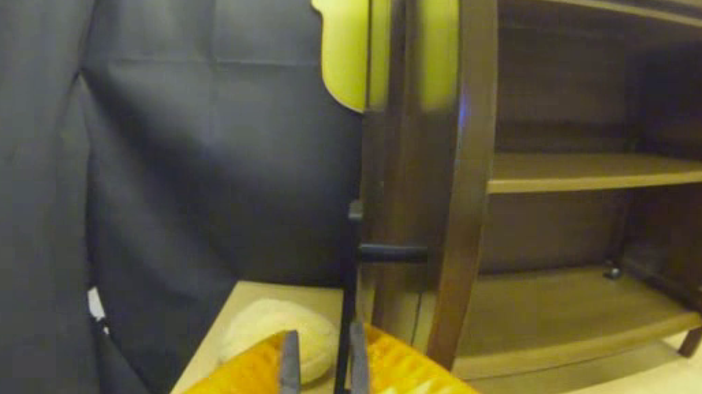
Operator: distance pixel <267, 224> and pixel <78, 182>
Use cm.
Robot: Estimated: 46.2 cm.
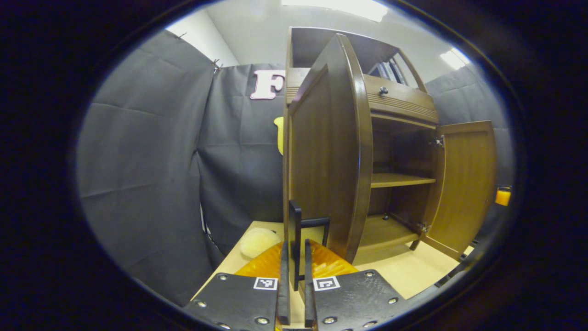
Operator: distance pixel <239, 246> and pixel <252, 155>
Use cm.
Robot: Estimated: 63.7 cm.
